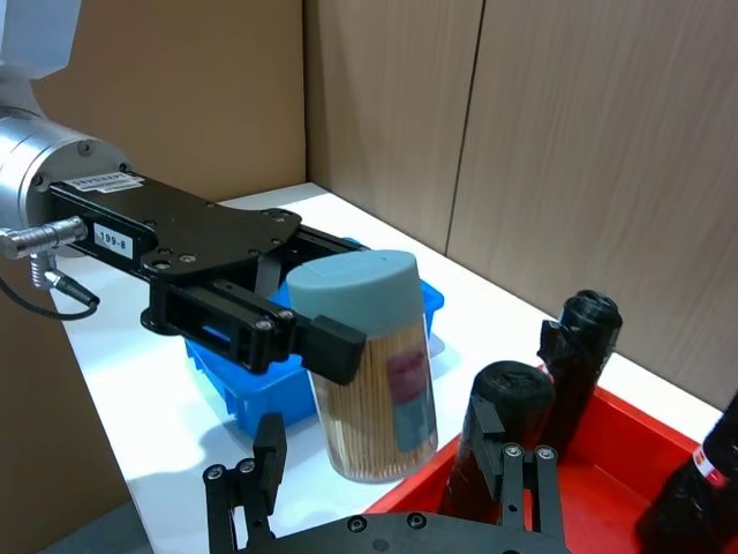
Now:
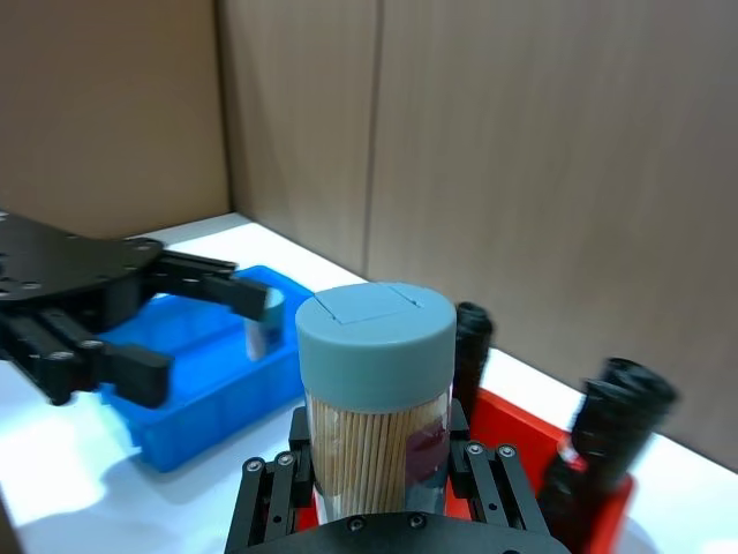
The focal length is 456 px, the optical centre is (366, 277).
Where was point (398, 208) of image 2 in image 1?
[490, 184]
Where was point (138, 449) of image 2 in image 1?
[233, 416]
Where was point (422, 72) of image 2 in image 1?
[532, 35]
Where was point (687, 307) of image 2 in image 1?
out of view
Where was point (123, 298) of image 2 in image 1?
[270, 273]
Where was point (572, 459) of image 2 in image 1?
[707, 473]
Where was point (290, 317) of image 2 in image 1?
hidden
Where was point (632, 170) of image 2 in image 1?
out of view
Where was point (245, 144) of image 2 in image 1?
[326, 113]
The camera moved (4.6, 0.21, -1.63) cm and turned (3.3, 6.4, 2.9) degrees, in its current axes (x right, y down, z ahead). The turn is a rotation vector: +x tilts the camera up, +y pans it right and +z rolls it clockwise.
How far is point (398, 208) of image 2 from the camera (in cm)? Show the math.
In image 1: (490, 184)
Lens distortion: small
Corrected for the turn = (490, 184) rotated by (-3.3, -6.4, -2.9) degrees = (432, 208)
Disparity in x = 432 - 398 = 34 px
Pixels from centre = 432 - 366 = 66 px
Depth = (focal length * move right - pixels from centre * move ahead) / disparity = (456 * 4.6 - 66 * (-1.63)) / 34 = (2097.6 - (-107.58)) / 34 = 2205.18 / 34 = 64.9 cm
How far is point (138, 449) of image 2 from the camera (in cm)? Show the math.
In image 1: (233, 416)
Lens distortion: small
Corrected for the turn = (233, 416) rotated by (-3.3, -6.4, -2.9) degrees = (181, 460)
Disparity in x = 181 - 138 = 43 px
Pixels from centre = 181 - 366 = -185 px
Depth = (focal length * move right - pixels from centre * move ahead) / disparity = (456 * 4.6 - (-185) * (-1.63)) / 43 = (2097.6 - 301.55) / 43 = 1796.05 / 43 = 41.8 cm
